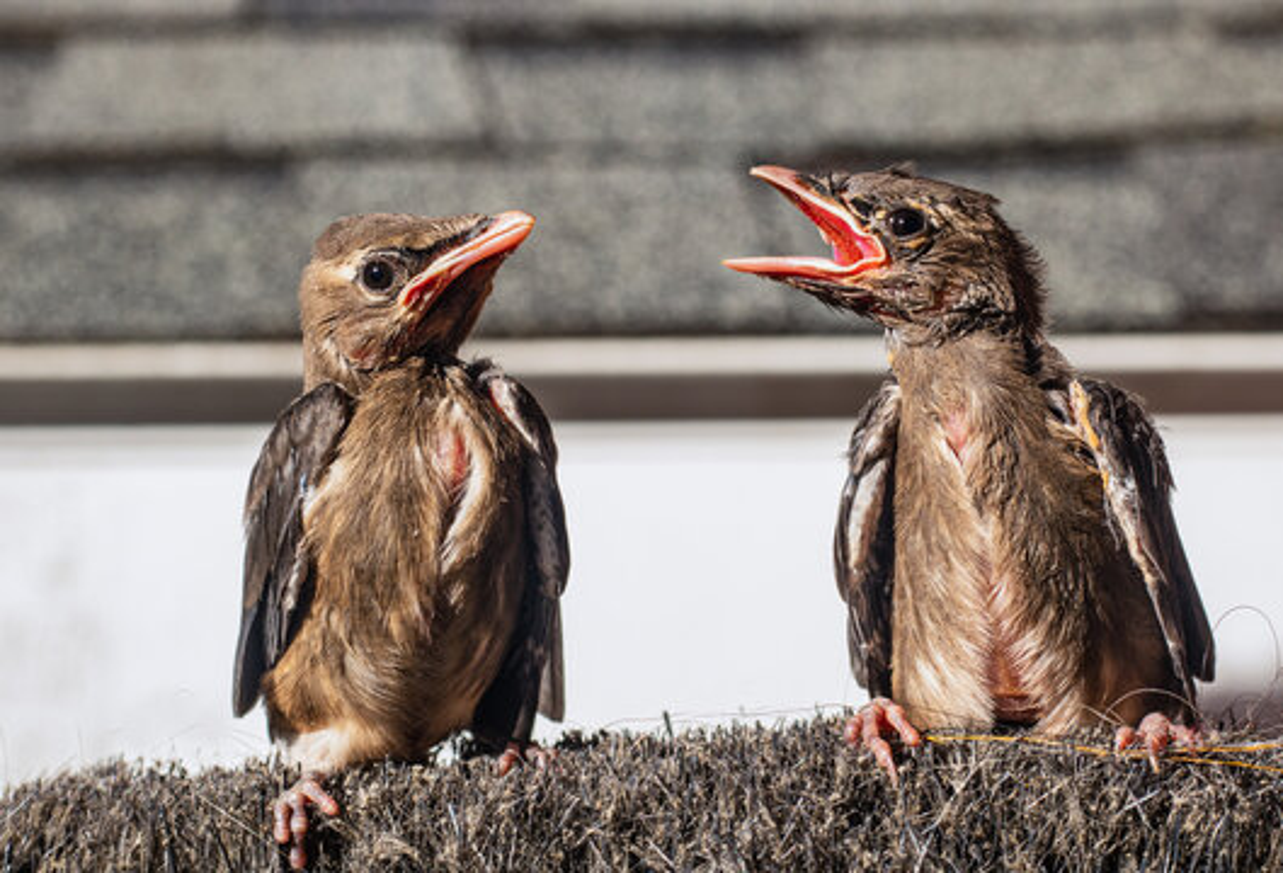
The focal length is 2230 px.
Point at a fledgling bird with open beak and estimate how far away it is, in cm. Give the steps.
Location: (993, 488)
Edge pixels: (871, 173), (1119, 745)
Size in pixels = √((1119 − 871)² + (745 − 173)²) = 623 px
True size ≈ 11.5 cm
Depth = focal length × true size ÷ size in pixels = 2230 × 11.5 ÷ 623 = 41.2 cm
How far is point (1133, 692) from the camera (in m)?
0.41
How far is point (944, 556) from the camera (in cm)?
40.8
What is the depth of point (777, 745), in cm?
40.2
